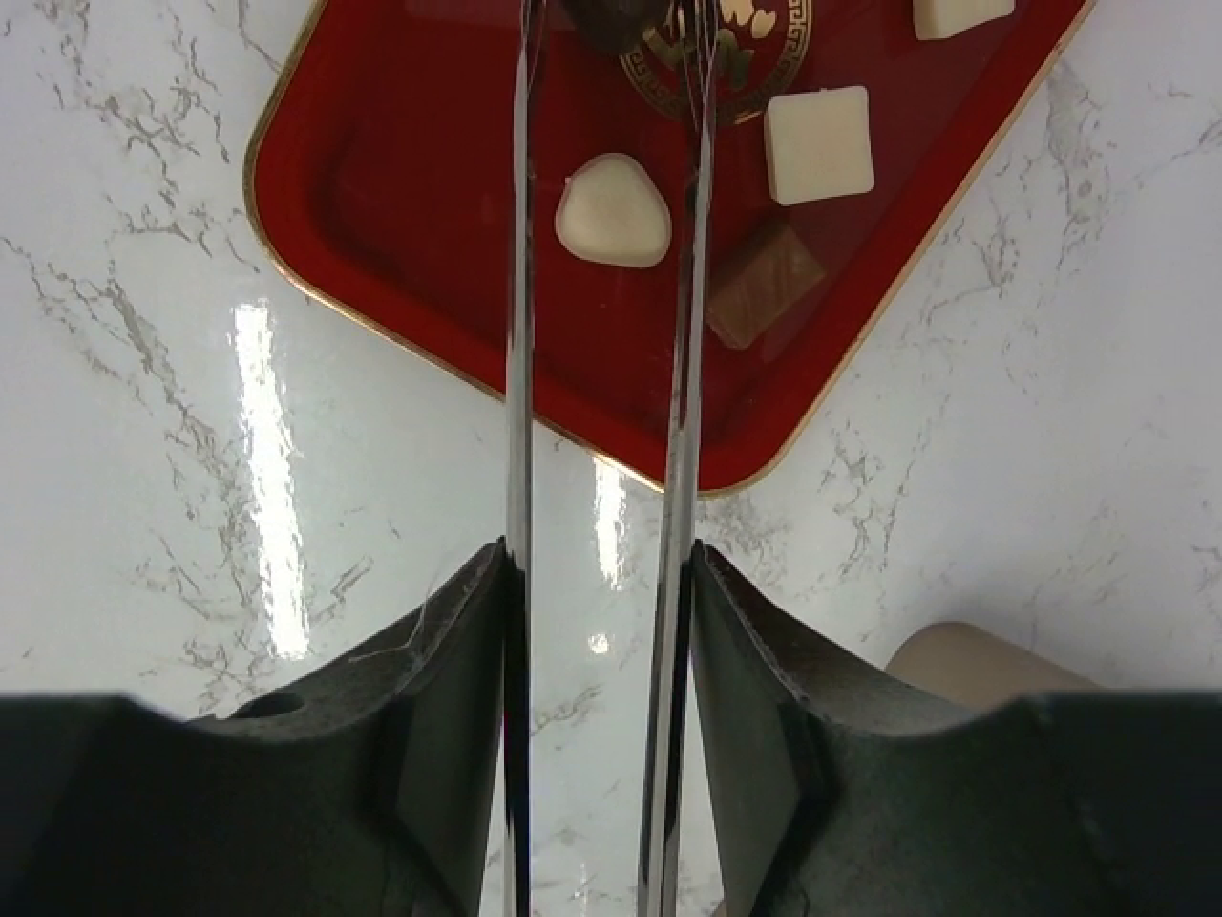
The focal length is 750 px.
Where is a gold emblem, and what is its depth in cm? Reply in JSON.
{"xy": [760, 33], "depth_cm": 20.5}
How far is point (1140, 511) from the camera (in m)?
0.265
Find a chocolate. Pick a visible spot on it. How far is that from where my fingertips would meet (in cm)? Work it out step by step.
Where the fingertips would meet: at (597, 564), depth ≈ 14.9 cm
Chocolate: at (774, 268), depth ≈ 21.0 cm
Forward = object depth − fingertip depth = 21.0 − 14.9 = 6.1 cm
Right of the fingertips ≈ 4.9 cm
Down from the fingertips ≈ -7.5 cm
Distance = √(forward² + right² + down²) = √(6.1² + 4.9² + (-7.5)²) = 10.8 cm
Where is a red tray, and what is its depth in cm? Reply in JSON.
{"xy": [379, 151], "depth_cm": 20.7}
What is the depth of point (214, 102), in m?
0.201
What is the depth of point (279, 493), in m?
0.236
